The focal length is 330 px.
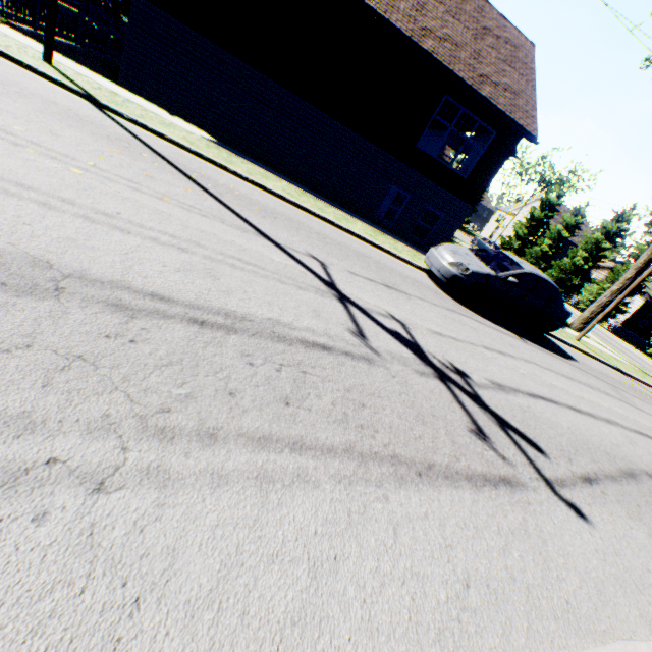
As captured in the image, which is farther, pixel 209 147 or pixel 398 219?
pixel 398 219

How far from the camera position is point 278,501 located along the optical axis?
1.82 meters

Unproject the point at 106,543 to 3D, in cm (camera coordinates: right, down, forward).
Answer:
(-89, 89, 133)

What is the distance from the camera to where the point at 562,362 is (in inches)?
359

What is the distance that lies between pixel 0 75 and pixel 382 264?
7823 mm

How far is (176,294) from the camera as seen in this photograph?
2908 millimetres

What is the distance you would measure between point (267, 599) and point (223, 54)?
15.5 m

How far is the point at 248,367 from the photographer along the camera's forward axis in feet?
8.52

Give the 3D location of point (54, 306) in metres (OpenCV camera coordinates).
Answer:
(-1.80, -0.13, 2.16)

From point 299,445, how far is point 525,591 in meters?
1.79

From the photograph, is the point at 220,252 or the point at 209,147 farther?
the point at 209,147

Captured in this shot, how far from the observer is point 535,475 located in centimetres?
347

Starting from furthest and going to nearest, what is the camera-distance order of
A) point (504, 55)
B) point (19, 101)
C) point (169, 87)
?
1. point (504, 55)
2. point (169, 87)
3. point (19, 101)

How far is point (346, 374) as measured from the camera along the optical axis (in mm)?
3211

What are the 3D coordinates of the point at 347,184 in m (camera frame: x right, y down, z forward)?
(0.98, -6.29, 14.53)

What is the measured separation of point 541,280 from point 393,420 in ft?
28.3

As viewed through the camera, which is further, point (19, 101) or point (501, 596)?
point (19, 101)

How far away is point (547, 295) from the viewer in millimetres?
9516

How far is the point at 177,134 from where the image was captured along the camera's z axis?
26.5ft

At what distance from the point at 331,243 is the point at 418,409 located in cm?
475

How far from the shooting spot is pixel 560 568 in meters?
2.53

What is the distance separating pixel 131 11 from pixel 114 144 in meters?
9.71

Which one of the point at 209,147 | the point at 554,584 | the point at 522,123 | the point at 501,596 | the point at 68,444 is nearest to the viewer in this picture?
the point at 68,444
